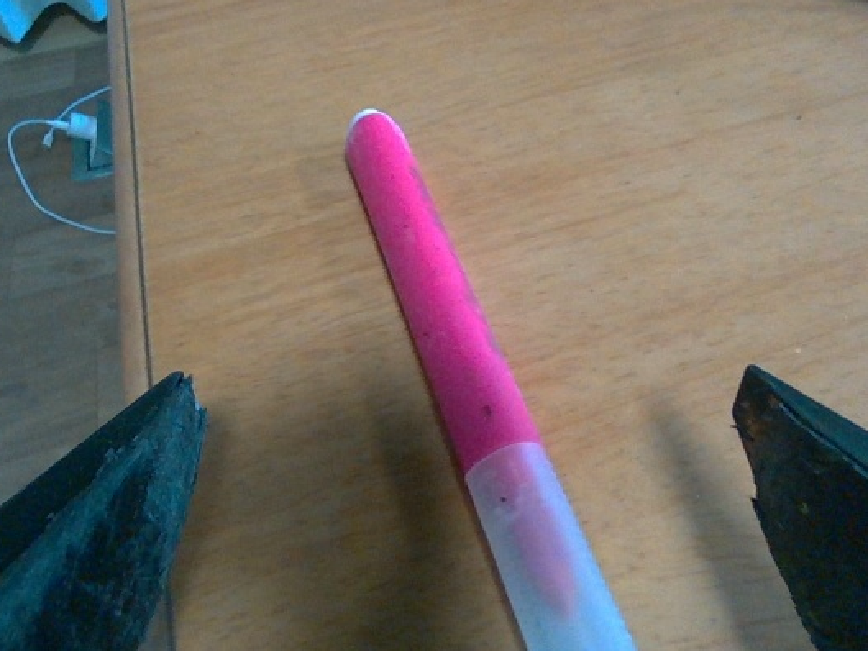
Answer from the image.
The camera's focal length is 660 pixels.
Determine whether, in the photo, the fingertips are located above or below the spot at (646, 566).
above
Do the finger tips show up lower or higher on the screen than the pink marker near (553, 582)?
higher
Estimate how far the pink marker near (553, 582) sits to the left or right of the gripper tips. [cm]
1.4 centimetres to the right
